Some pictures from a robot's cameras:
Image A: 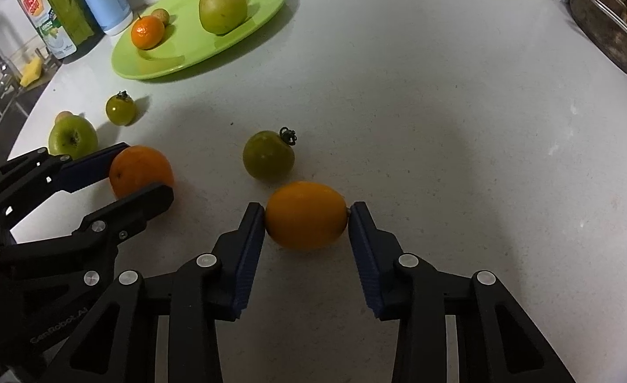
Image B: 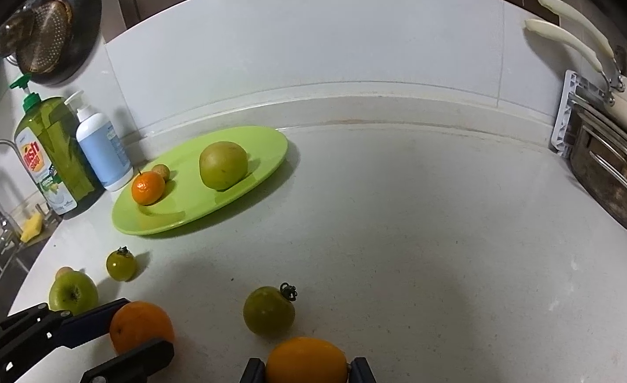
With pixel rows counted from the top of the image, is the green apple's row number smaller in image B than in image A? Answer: no
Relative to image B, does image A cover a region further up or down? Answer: down
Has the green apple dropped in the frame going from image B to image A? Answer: no
